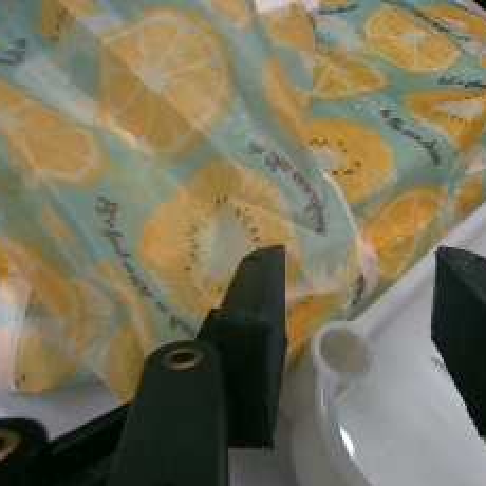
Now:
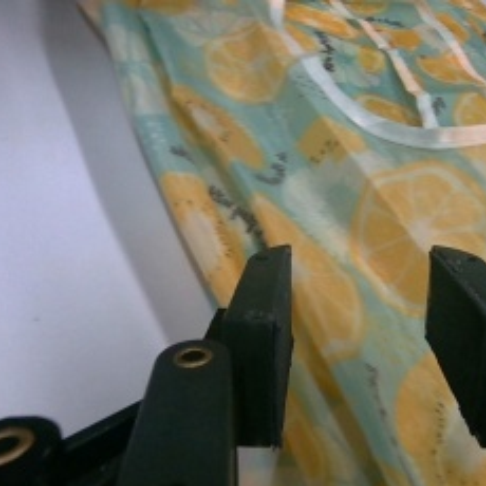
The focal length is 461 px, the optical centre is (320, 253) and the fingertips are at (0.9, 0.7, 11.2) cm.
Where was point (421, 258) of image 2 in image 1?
[158, 100]
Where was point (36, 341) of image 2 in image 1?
out of view
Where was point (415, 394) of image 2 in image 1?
[166, 223]
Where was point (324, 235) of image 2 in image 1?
[68, 105]
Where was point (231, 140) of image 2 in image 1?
out of view
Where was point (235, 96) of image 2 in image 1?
out of view
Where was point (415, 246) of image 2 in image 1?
[149, 90]
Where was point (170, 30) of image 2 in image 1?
out of view
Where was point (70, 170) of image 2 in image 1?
out of view
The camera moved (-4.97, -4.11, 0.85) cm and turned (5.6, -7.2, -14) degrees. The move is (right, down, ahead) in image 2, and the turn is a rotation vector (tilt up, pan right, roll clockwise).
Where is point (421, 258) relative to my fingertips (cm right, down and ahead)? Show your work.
Match in image 1: (158, 100)
Lens distortion: small
With the camera's turn undone = (158, 100) rotated by (-5.6, 7.2, 14) degrees = (257, 127)
Parallax in x = 257 - 421 = -164 px
Pixels from centre = 257 - 320 = -63 px
Depth = (focal length * move right - pixels from centre * move ahead) / parallax = (461 * (-4.97) - (-63) * 0.85) / (-164) = (-2291.17 - (-53.55)) / (-164) = -2237.62 / (-164) = 13.6 cm
Right of the camera = (x - centre x) * depth / focal length = (421 - 320) * 13.6 / 461 = 3.0 cm
Down from the camera = (y - centre y) * depth / focal length = (258 - 253) * 13.6 / 461 = 0.1 cm
Offset = (right, down, depth) - fingertips = (3.0, 0.1, 13.6) - (0.9, 0.7, 11.2) = (2.1, -0.6, 2.4) cm
Is that point where the fingertips would close? no
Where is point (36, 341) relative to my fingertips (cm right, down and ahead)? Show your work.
Match in image 1: out of view, so can't triangulate
Depth ≈ 12.3 cm
Right of the camera = (x - centre x) * depth / focal length = (36 - 320) * 12.3 / 461 = -7.6 cm
Down from the camera = (y - centre y) * depth / focal length = (341 - 253) * 12.3 / 461 = 2.3 cm
Offset = (right, down, depth) - fingertips = (-7.6, 2.3, 12.3) - (0.9, 0.7, 11.2) = (-8.5, 1.6, 1.1) cm
Is that point where the fingertips would close? no
